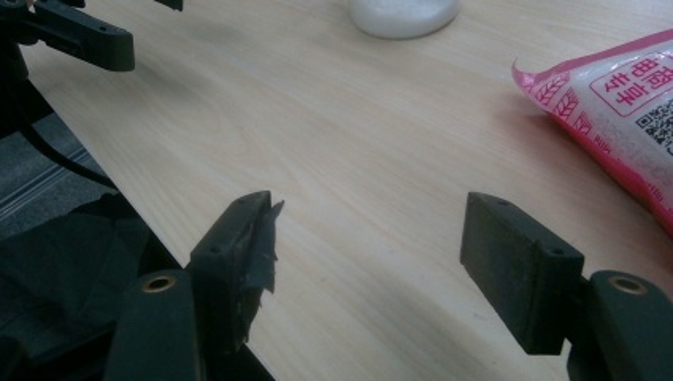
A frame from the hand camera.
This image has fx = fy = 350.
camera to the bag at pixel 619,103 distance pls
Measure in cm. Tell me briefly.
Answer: The camera is 13.3 cm from the bag at pixel 619,103.
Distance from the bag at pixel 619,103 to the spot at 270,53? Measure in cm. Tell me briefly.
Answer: My estimate is 20.7 cm.
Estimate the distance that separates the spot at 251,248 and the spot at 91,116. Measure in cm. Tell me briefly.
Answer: That's roughly 22.8 cm.
